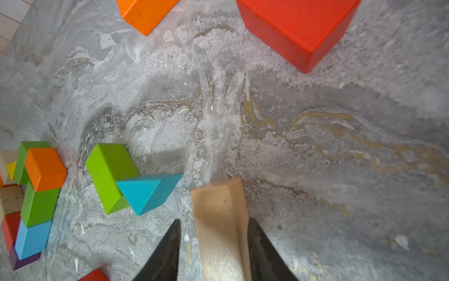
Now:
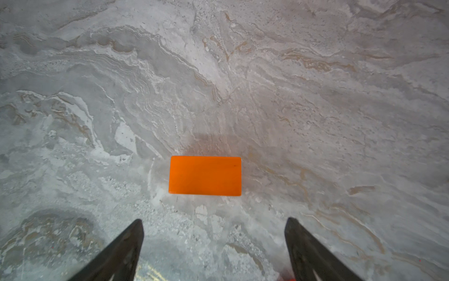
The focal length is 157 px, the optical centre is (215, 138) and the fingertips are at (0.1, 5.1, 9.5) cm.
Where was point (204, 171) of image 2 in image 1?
out of view
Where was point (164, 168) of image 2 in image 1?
[133, 34]
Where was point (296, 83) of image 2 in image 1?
out of view
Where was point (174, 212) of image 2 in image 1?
[150, 54]
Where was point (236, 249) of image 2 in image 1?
[202, 35]
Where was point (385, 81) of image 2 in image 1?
out of view
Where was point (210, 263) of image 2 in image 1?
[188, 63]
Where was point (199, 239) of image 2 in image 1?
[173, 54]
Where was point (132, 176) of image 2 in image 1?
[118, 59]
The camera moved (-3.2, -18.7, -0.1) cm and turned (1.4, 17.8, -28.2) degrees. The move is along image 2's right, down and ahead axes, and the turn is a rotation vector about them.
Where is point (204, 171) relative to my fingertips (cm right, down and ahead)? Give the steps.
Same point in image 1: out of view, so can't triangulate
Estimated depth ~ 13.0 cm
Right of the camera ~ -0.9 cm
Down from the camera ~ 2.5 cm
From the fingertips = (right, down, depth) - fingertips = (-0.9, 2.5, 13.0) - (0.1, 5.1, 9.5) = (-1.0, -2.6, 3.5) cm
If I closed now, would that point be between the fingertips? no
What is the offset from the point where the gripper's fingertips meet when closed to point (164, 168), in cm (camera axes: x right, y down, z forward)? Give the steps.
Same point in image 1: (133, 34)
Lens distortion: small
With the camera's turn undone = (133, 34) rotated by (-1.4, -17.8, 28.2) degrees = (137, -21)
Parallax in y = -21 - 168 = -189 px
Pixels from centre = -21 - 138 = -159 px
Depth = (focal length * move down - pixels from centre * move ahead) / parallax = (157 * (-18.7) - (-159) * (-0.1)) / (-189) = (-2935.9 - 15.9) / (-189) = -2951.8 / (-189) = 15.6 cm
Right of the camera ~ -5.1 cm
Down from the camera ~ 2.8 cm
From the fingertips = (right, down, depth) - fingertips = (-5.1, 2.8, 15.6) - (0.1, 5.1, 9.5) = (-5.2, -2.3, 6.1) cm
If I closed now, would that point be between the fingertips? no
